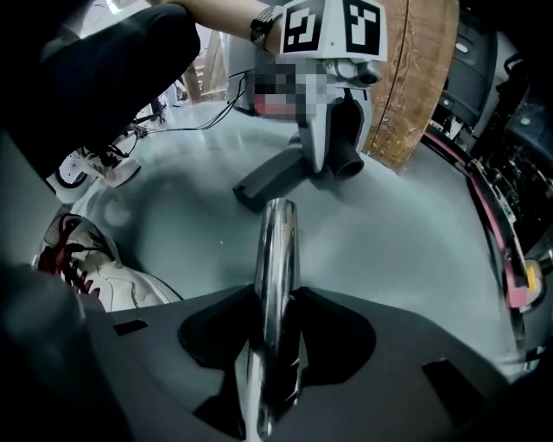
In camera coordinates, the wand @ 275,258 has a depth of 10.2 centimetres.
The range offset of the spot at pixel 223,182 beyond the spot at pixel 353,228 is 5.0 centimetres.
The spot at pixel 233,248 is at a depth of 13.7 centimetres.
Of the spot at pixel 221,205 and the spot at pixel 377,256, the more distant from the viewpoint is the spot at pixel 221,205.
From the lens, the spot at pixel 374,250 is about 12.8 centimetres away.
